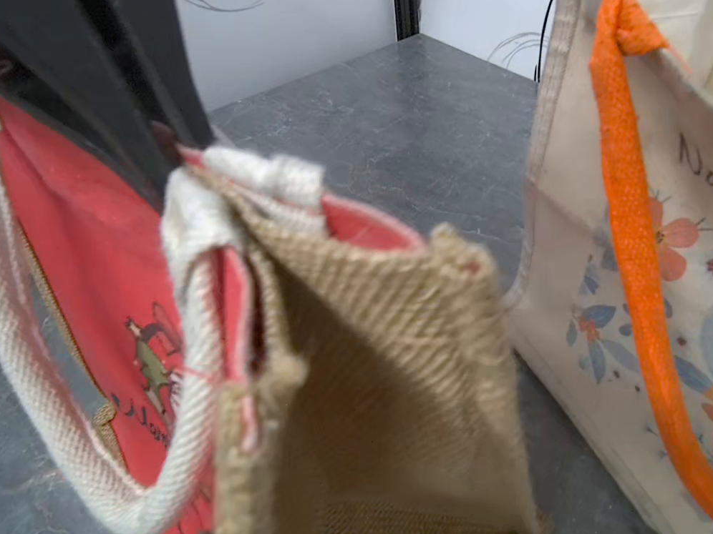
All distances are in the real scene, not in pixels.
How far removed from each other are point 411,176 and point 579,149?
0.902ft

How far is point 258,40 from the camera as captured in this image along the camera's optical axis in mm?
742

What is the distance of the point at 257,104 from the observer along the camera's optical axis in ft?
2.233

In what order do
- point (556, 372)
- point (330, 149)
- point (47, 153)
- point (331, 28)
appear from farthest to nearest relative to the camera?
point (331, 28) → point (330, 149) → point (556, 372) → point (47, 153)

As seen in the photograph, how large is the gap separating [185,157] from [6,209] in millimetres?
61

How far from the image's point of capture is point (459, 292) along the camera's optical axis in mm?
76

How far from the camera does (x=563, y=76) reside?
0.775 feet

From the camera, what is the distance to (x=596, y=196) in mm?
245

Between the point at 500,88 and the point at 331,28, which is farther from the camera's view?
the point at 331,28

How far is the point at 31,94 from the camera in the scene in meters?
0.141

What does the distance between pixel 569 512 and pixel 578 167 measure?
182mm

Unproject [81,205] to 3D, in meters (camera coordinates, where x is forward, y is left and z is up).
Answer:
(0.157, 0.080, 0.017)

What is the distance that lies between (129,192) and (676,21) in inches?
9.14

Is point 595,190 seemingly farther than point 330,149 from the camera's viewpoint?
No

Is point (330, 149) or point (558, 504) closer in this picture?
point (558, 504)

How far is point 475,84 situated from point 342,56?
27.3 centimetres

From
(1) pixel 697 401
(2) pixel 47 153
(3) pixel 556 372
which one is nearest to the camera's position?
(2) pixel 47 153

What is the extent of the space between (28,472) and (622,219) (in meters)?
0.377

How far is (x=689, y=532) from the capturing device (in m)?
0.230

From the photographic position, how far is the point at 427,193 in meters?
0.488

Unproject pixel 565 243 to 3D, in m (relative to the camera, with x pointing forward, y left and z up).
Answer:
(0.280, -0.129, 0.014)

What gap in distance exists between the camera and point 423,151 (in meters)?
0.544

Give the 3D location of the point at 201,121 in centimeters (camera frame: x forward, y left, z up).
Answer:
(12.3, 3.6, 3.3)
